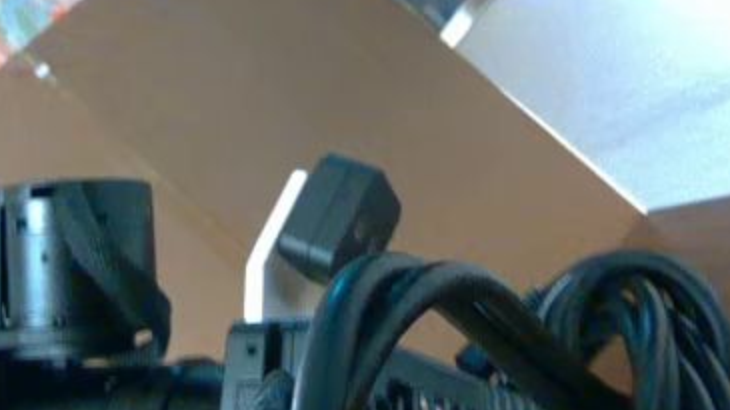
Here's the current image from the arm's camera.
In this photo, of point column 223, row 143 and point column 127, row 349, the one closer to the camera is point column 127, row 349.
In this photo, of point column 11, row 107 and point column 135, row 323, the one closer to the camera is point column 135, row 323.
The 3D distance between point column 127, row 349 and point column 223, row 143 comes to 619 millimetres.
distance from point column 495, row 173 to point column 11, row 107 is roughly 641 millimetres
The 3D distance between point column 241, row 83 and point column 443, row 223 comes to 328 millimetres.
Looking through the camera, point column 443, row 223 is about 882 millimetres away.
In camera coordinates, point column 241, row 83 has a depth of 849 millimetres.
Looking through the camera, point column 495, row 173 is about 905 millimetres away.
